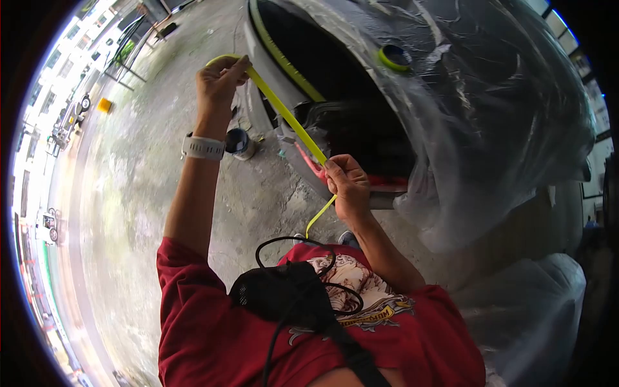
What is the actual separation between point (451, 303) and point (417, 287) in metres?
0.088

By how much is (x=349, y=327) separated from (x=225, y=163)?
1622 mm

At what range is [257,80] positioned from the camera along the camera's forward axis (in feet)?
0.869

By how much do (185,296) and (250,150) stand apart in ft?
4.520

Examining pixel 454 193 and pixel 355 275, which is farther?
pixel 454 193

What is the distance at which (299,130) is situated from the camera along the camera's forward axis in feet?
1.040

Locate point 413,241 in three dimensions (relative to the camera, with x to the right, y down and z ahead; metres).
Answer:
(0.803, 0.330, 1.462)

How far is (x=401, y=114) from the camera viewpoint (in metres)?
0.368

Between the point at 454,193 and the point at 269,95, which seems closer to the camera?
the point at 269,95

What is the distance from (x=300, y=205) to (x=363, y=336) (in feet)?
4.275

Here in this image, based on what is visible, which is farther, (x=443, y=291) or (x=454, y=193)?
(x=454, y=193)

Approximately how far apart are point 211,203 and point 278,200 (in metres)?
1.199

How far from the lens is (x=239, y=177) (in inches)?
59.69

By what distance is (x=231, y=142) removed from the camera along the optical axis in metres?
1.343

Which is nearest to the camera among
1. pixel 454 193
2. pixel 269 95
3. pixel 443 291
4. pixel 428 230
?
pixel 269 95

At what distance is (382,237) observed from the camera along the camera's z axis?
14.23 inches

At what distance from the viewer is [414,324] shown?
212mm

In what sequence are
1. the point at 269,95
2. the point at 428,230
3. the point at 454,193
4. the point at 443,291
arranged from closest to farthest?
the point at 269,95 → the point at 443,291 → the point at 454,193 → the point at 428,230

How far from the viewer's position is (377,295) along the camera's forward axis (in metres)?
0.301

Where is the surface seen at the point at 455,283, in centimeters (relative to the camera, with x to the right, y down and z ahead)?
(112.1, 66.0, 119.2)

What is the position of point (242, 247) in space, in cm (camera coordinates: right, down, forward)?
(-57.0, 36.1, 145.2)

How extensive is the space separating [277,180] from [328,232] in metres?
0.551

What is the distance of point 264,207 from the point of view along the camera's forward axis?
1509 millimetres
